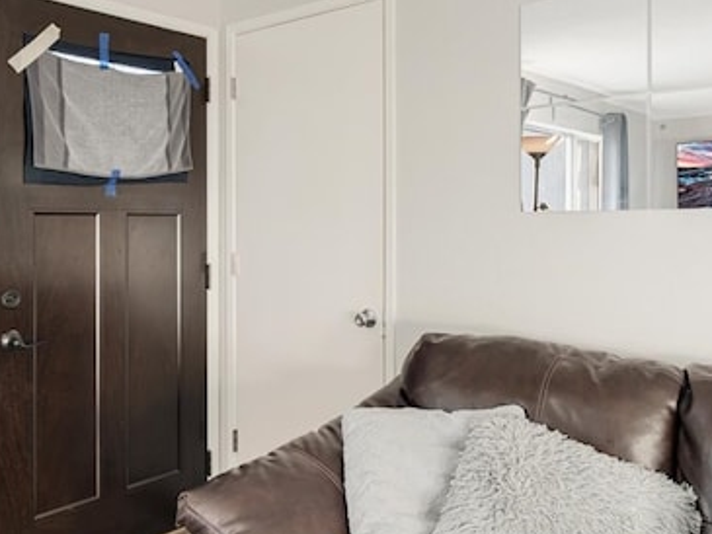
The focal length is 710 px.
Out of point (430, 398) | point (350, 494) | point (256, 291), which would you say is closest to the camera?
point (350, 494)

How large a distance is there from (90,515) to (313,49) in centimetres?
196

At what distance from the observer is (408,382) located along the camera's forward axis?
2106mm

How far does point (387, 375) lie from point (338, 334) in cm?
25

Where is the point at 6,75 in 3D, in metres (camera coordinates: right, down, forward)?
(-1.19, -0.65, 2.28)

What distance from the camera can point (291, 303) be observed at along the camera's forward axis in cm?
284

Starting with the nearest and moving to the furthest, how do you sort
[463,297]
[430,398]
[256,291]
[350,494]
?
1. [350,494]
2. [430,398]
3. [463,297]
4. [256,291]

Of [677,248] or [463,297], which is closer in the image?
[677,248]

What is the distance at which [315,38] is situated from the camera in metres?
2.72

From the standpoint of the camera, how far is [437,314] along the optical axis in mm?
2465

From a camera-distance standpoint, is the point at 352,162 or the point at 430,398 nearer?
the point at 430,398

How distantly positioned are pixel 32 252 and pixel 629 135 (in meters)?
1.94

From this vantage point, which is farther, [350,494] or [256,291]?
[256,291]

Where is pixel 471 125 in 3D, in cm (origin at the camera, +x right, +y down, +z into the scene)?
(37, -46, 235)

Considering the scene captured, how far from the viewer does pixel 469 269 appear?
2.39 metres

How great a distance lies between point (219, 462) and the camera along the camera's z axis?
10.2 feet

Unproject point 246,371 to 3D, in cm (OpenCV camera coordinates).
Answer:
(-47, 44, 301)

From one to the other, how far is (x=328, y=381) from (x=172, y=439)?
29.2 inches

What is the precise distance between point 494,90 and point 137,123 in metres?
1.35

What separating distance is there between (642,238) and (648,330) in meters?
0.25

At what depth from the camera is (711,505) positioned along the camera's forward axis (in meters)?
1.66

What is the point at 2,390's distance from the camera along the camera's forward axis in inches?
91.4

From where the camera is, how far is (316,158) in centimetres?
274
